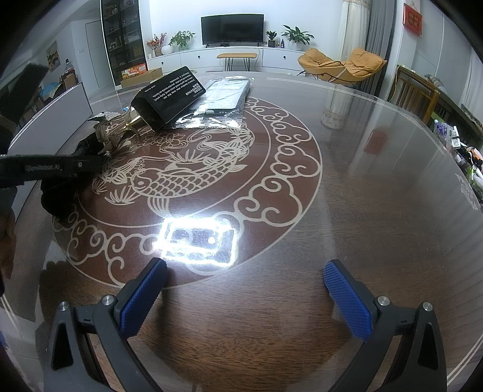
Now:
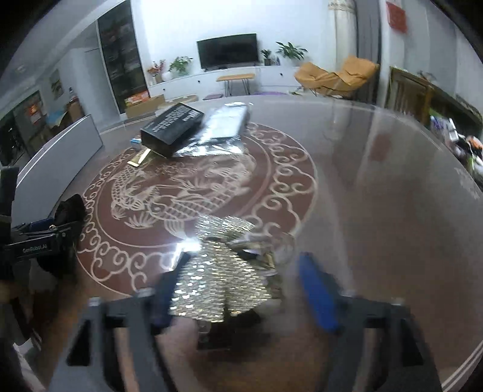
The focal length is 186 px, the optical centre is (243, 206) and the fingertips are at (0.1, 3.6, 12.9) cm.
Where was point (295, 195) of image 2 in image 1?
[298, 178]
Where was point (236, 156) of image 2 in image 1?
[234, 130]
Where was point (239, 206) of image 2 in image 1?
[233, 185]
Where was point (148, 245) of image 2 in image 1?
[128, 225]
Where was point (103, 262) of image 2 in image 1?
[80, 243]
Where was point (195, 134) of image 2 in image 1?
[190, 105]
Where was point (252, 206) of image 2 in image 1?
[249, 186]
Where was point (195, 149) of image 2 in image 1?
[189, 120]
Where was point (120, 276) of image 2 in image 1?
[96, 260]
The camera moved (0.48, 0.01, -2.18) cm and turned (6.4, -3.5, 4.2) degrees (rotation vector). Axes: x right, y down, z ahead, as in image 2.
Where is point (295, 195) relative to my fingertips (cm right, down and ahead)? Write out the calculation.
Match in image 1: (298, 178)
Lens distortion: small
Corrected for the turn = (298, 178) rotated by (-6.4, 3.5, -4.2) degrees = (308, 194)
Parallax in x = 308 - 295 = 13 px
Pixels from centre = 308 - 243 = 65 px
Depth = (focal length · move right - pixels from centre · move ahead) / parallax = (186 · 0.48 - 65 · (-2.18)) / 13 = (89.28 - (-141.7)) / 13 = 230.98 / 13 = 17.8 cm
Right of the camera = (x - centre x) · depth / focal length = (295 - 243) · 17.8 / 186 = 5.0 cm
Down from the camera = (y - centre y) · depth / focal length = (195 - 206) · 17.8 / 186 = -1.1 cm
From the fingertips = (right, down, depth) - fingertips = (5.0, -1.1, 17.8) - (0.1, 3.6, 12.9) = (4.9, -4.7, 4.9) cm
Is that point where the fingertips would close? no
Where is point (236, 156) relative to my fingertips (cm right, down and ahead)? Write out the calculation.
Match in image 1: (234, 130)
Lens distortion: small
Corrected for the turn = (234, 130) rotated by (-6.4, 3.5, -4.2) degrees = (241, 154)
Parallax in x = 241 - 236 = 5 px, too small to triangulate
Estimated depth ≈ 23.2 cm
Right of the camera ≈ -0.9 cm
Down from the camera ≈ -6.4 cm
From the fingertips = (right, down, depth) - fingertips = (-0.9, -6.4, 23.2) - (0.1, 3.6, 12.9) = (-1.0, -10.0, 10.3) cm
Is that point where the fingertips would close? no
